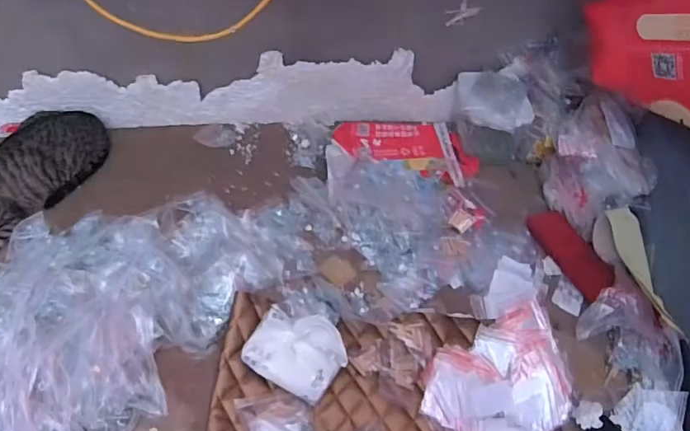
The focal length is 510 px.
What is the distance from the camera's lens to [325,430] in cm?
73.1

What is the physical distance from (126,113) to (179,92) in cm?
13.1

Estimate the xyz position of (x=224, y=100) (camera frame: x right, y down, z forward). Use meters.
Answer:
(-0.253, -0.246, 1.038)

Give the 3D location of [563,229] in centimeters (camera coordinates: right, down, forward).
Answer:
(43.9, 2.9, 94.8)

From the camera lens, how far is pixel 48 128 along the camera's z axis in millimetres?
899

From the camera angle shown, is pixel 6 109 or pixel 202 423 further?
pixel 6 109

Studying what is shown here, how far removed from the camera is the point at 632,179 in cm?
86.4

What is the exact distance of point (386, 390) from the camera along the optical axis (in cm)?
76.7

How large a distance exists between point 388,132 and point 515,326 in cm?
49.4

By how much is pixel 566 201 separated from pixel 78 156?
0.982 meters

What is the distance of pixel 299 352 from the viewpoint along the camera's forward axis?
2.353 ft

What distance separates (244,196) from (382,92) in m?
0.361

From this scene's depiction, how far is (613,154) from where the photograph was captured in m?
0.876

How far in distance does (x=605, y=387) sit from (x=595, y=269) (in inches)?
8.79

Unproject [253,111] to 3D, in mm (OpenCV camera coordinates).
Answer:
(-194, -226, 1067)

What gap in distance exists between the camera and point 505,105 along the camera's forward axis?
94.1 cm

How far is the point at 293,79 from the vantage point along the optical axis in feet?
3.320

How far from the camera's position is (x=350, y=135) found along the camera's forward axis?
1067 millimetres

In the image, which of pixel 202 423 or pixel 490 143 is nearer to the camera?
pixel 202 423

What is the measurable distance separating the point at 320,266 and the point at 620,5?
26.88 inches

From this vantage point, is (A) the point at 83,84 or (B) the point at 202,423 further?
(A) the point at 83,84
